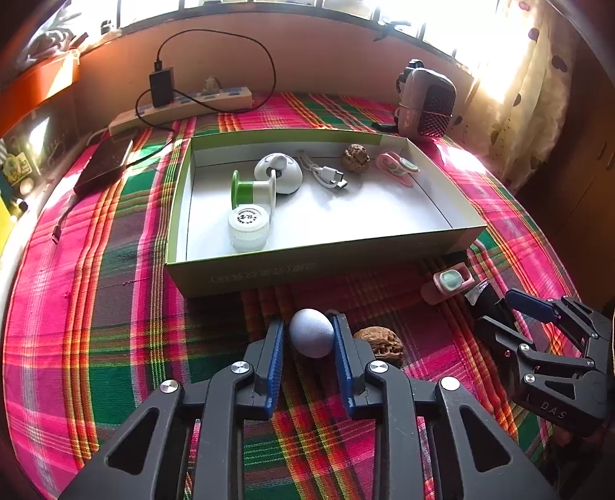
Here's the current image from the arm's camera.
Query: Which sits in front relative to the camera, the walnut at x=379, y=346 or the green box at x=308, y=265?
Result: walnut
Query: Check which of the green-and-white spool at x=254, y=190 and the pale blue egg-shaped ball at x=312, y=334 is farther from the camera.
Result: green-and-white spool
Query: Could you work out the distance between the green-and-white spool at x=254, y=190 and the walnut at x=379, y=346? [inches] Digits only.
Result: 4.9
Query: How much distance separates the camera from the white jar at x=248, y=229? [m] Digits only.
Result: 0.139
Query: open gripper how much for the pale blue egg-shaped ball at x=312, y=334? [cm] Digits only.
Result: 2.1
